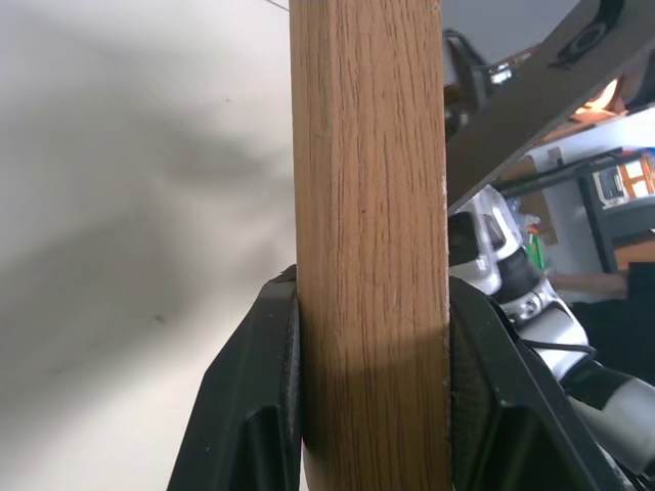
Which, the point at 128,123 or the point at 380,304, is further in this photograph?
the point at 128,123

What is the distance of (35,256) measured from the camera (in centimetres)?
15.5

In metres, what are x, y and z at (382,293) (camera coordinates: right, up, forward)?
(0.009, -0.008, 0.069)

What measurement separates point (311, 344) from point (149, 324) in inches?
5.53

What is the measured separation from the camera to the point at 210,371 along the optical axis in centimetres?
6.5

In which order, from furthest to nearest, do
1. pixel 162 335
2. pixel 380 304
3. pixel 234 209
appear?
pixel 234 209, pixel 162 335, pixel 380 304

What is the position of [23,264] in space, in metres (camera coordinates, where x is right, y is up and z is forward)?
(-0.115, -0.006, 0.150)

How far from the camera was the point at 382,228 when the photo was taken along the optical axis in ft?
0.233

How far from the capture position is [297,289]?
84mm

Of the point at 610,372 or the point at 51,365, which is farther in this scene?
the point at 610,372

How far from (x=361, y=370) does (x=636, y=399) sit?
275 millimetres

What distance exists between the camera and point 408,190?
73 millimetres

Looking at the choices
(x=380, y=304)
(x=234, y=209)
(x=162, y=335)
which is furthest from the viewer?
(x=234, y=209)

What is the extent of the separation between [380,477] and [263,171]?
0.259m

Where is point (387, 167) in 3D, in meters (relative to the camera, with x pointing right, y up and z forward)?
(0.011, 0.015, 0.073)

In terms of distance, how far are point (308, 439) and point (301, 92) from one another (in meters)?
0.070

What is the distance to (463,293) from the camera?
0.081m

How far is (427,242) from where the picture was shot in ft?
0.235

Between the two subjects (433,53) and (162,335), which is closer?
(433,53)

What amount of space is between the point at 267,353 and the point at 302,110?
0.050 meters

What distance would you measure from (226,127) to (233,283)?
112 mm

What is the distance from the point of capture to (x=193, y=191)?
0.238 m

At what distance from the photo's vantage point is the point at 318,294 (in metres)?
0.073
